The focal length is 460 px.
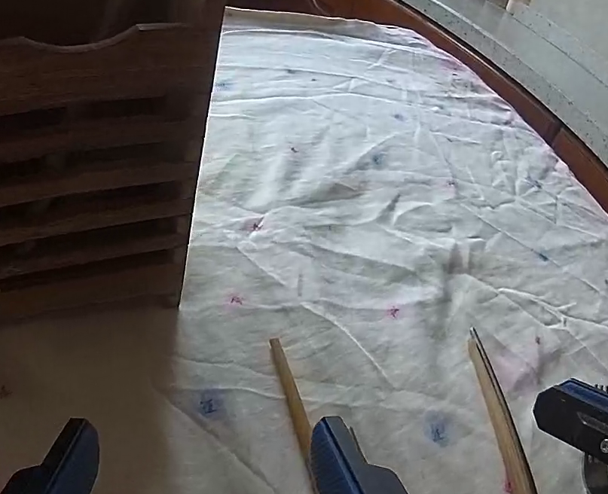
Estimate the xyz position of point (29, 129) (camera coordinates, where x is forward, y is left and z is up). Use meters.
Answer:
(0.104, 0.070, 0.034)

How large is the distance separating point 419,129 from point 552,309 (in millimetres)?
174

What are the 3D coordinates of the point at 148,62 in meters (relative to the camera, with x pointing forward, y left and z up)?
(0.106, 0.037, 0.048)

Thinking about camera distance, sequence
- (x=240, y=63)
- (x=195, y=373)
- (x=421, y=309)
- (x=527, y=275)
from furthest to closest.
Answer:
(x=240, y=63) → (x=527, y=275) → (x=421, y=309) → (x=195, y=373)

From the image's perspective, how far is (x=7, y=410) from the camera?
13.0 cm

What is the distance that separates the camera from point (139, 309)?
6.92 inches

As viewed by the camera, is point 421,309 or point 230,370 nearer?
point 230,370

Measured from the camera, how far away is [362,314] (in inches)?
8.20

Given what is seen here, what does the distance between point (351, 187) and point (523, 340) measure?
13.1 centimetres

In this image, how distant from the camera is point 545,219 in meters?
0.327

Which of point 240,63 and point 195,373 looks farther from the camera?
point 240,63

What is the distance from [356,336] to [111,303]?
104 mm

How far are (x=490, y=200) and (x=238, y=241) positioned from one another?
0.197 m

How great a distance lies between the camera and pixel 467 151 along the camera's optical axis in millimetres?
361

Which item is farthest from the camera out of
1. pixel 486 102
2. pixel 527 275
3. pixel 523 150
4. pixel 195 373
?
pixel 486 102

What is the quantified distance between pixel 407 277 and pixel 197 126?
5.64 inches

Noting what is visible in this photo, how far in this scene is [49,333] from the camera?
6.13 inches

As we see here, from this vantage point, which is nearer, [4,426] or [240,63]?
[4,426]

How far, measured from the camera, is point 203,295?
190 millimetres

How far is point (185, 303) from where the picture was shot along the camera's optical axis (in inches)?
7.26

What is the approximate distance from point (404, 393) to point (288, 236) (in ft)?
0.306

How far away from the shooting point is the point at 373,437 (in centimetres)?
16.7

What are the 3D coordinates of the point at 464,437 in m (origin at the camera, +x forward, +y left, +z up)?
(0.179, -0.072, -0.077)
